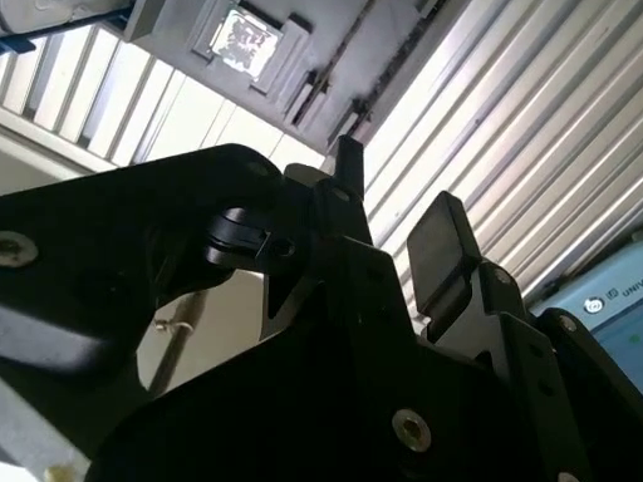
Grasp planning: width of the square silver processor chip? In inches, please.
1.4 inches
